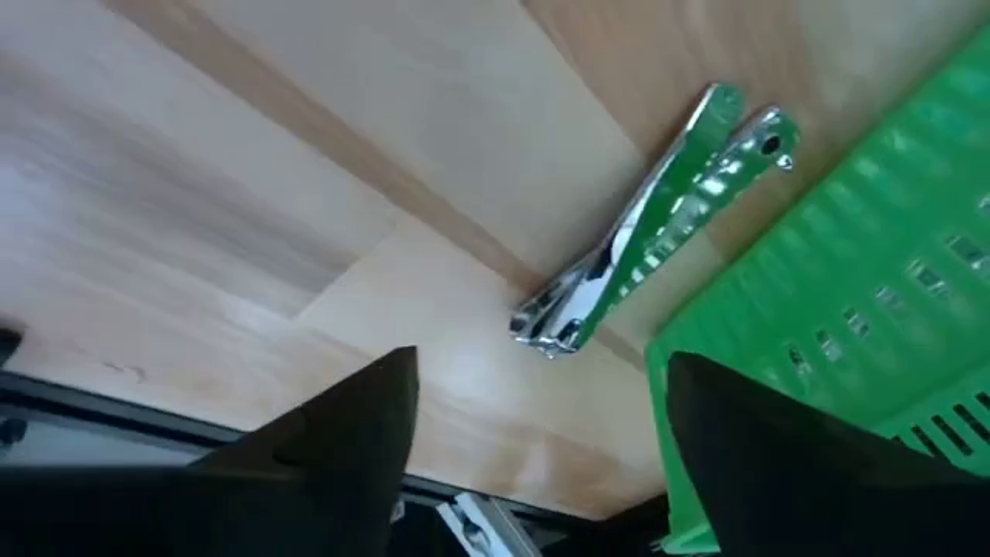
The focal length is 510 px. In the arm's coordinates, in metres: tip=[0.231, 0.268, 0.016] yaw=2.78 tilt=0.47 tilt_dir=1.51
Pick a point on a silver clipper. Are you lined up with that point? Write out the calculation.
Silver clipper: at (650, 246)
Where the gripper would land: (521, 280)
Gap right in the picture ≈ 0.029 m
Gap up in the picture ≈ 0.014 m
Picture right, in the arm's axes = (cos(yaw), sin(yaw)) = (cos(2.78), sin(2.78)) = (-0.935, 0.354)
Picture up, in the arm's axes = (-sin(yaw), cos(yaw)) = (-0.354, -0.935)
Move = gap right × picture right + gap up × picture up = 0.029 × (-0.935, 0.354) + 0.014 × (-0.354, -0.935) = (-0.032, -0.003) m
Goal = tip + move = (0.231, 0.268) + (-0.032, -0.003) = (0.199, 0.265) m
Distance to move = √((-0.032)² + (-0.003)²) = 0.032 m
Lined up (within 0.02 m)? 0.032 ≥ 0.02, so no
